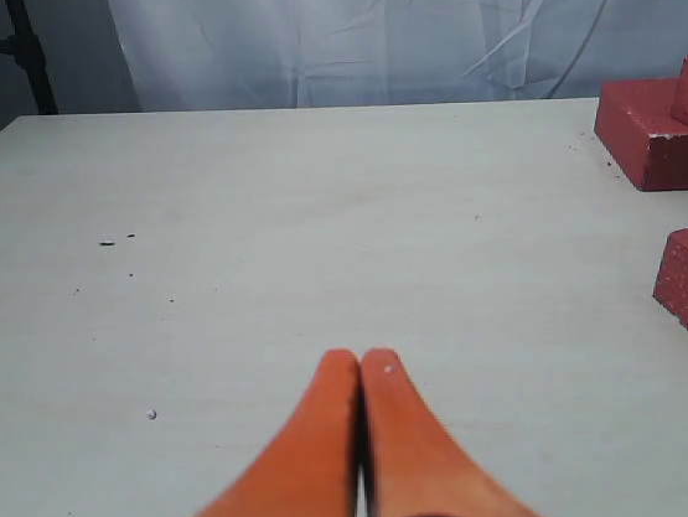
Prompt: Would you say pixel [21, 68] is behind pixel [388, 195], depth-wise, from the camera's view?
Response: yes

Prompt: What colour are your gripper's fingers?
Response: They are orange.

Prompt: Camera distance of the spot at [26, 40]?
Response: ~67.1 centimetres

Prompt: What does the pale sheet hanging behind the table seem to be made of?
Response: It seems to be made of thin plastic or fabric.

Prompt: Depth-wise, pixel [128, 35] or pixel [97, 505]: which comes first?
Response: pixel [97, 505]

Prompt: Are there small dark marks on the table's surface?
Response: Yes, there are several.

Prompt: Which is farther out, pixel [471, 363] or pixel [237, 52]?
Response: pixel [237, 52]

